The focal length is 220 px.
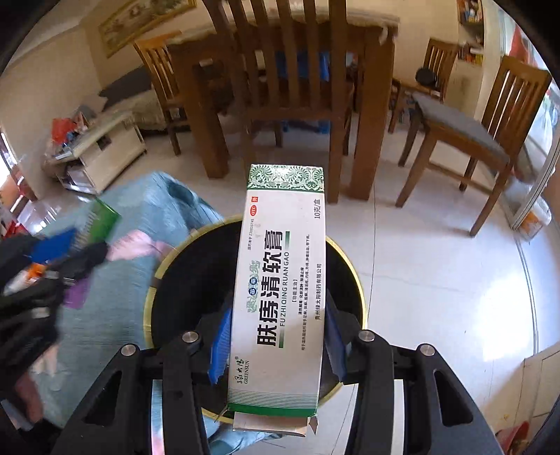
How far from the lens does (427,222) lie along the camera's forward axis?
2.546 ft

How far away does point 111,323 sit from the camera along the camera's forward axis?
0.559ft

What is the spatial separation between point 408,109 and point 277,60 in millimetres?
1574

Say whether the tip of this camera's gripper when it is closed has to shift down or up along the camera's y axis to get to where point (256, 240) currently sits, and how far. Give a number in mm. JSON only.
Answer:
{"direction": "up", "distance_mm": 37}

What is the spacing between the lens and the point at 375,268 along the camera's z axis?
2.248 ft

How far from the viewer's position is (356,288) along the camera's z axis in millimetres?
210

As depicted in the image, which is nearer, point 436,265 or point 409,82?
point 436,265

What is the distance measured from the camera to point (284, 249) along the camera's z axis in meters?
0.109

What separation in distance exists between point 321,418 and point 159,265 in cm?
54.8

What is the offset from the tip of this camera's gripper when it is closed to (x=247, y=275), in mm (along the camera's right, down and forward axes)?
(-15, -19, -24)

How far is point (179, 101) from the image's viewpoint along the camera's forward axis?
95.5 cm

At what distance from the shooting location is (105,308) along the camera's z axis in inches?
7.11

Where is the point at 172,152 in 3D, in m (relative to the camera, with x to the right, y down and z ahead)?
(-0.782, -0.666, 1.375)

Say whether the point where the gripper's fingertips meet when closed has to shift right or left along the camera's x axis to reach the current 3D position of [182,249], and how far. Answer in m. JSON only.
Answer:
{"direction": "left", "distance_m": 0.122}

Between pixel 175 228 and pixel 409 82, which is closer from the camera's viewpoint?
pixel 175 228

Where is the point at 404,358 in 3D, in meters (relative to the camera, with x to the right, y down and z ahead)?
(0.049, 0.045, 0.062)

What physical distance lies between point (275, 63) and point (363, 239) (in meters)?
0.684

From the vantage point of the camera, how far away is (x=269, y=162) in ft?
3.669

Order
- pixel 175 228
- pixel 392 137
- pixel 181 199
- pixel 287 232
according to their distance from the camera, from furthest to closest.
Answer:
pixel 392 137 → pixel 181 199 → pixel 175 228 → pixel 287 232

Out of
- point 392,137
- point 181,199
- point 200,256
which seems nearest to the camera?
point 200,256

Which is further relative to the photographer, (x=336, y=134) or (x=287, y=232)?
(x=336, y=134)

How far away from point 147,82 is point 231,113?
1.355 metres

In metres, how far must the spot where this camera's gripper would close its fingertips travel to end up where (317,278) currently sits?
0.037

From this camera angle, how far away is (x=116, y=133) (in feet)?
3.875

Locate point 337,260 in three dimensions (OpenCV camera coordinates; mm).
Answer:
(70, 22, 239)

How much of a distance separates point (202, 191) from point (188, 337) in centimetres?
105.8

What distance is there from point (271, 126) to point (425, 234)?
4.073ft
